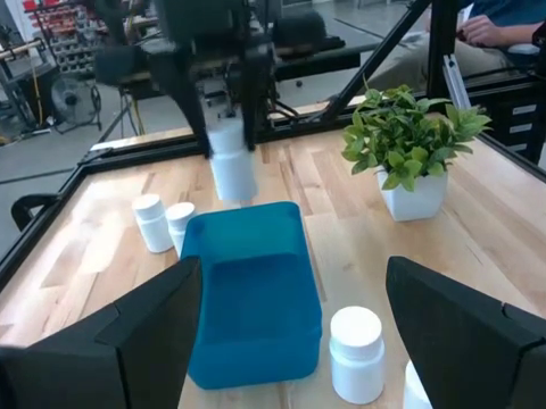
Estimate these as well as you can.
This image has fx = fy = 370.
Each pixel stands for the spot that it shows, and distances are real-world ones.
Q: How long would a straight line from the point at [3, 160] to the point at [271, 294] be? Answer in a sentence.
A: The point at [3, 160] and the point at [271, 294] are 132.0 inches apart.
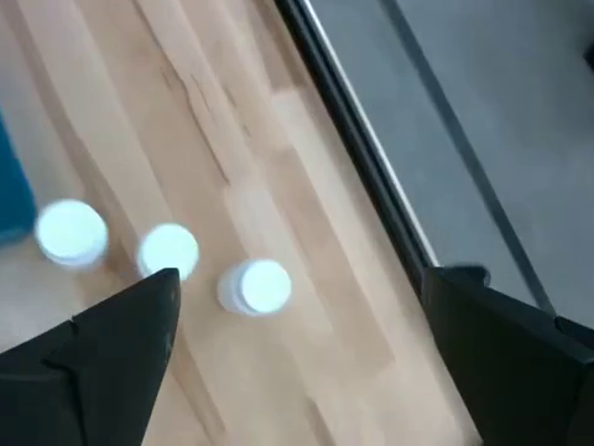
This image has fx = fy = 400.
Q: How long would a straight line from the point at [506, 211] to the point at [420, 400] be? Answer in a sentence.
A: The point at [506, 211] and the point at [420, 400] are 62.5 inches apart.
